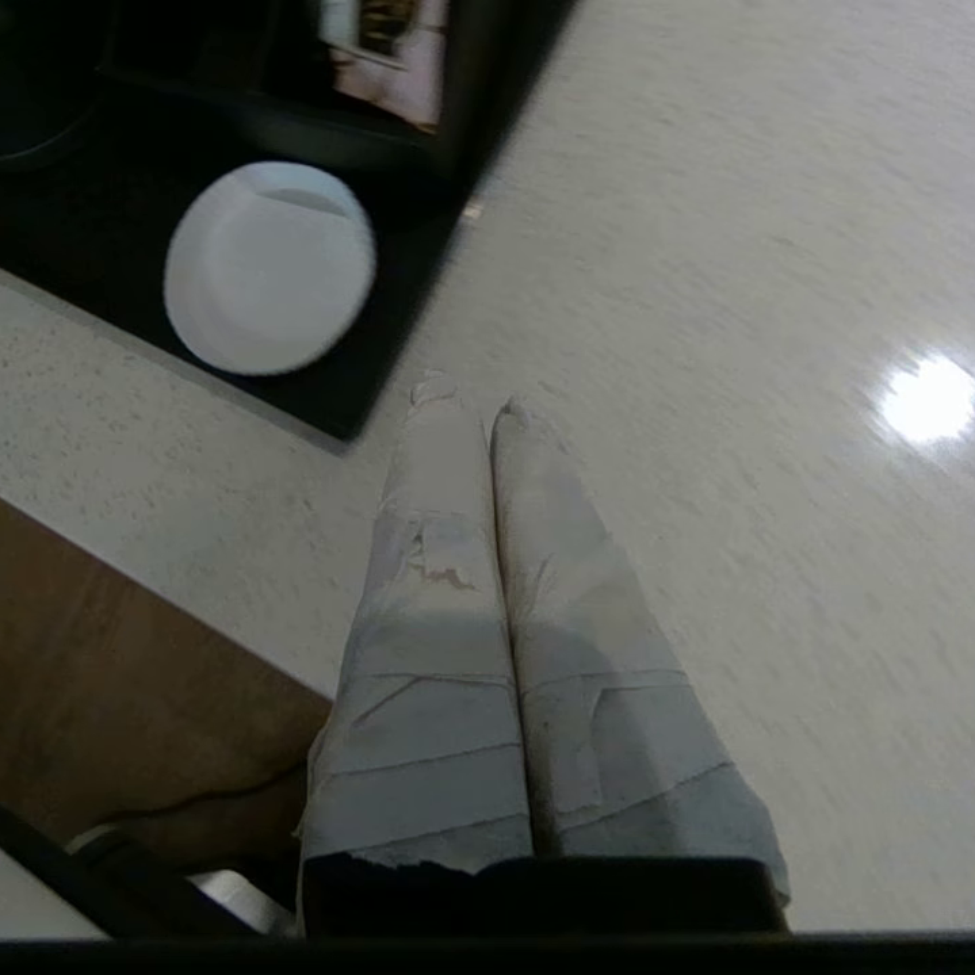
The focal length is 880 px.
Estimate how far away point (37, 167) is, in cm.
45.5
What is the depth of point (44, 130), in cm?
42.8
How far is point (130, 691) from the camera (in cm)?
128.5
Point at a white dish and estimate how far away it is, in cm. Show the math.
Location: (271, 266)
Opposite edges: (269, 161), (269, 375)
Apparent size = 375 - 161 = 214 px
Real size ~ 10.2 cm
Distance = focal length * real size / apparent size = 880 * 10.2 / 214 = 41.9 cm
